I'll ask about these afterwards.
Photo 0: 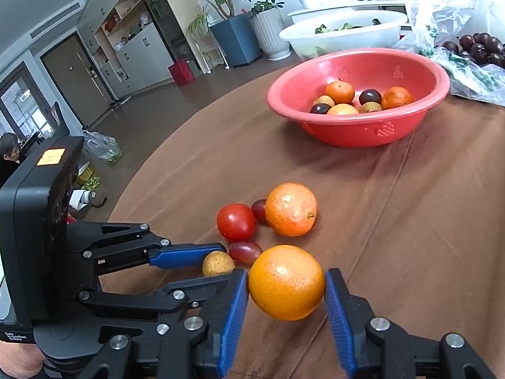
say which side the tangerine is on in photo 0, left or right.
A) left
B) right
B) right

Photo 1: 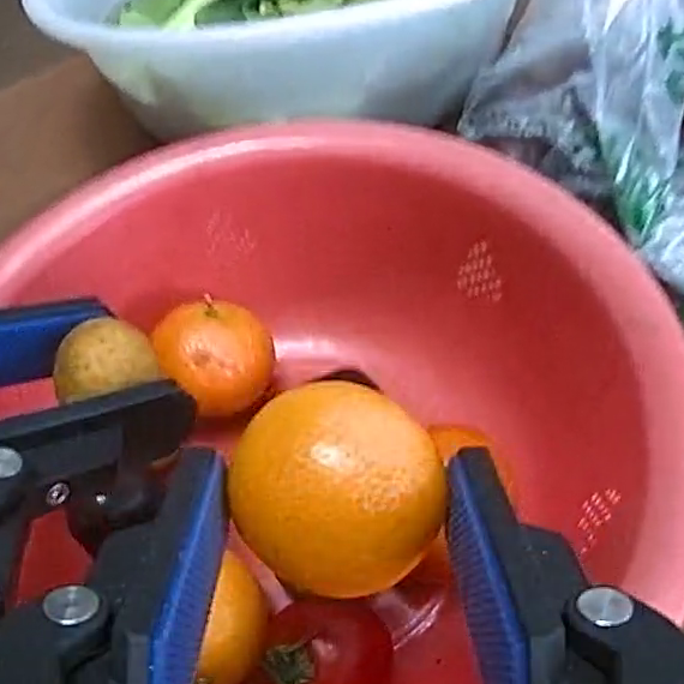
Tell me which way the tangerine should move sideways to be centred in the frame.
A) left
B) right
B) right

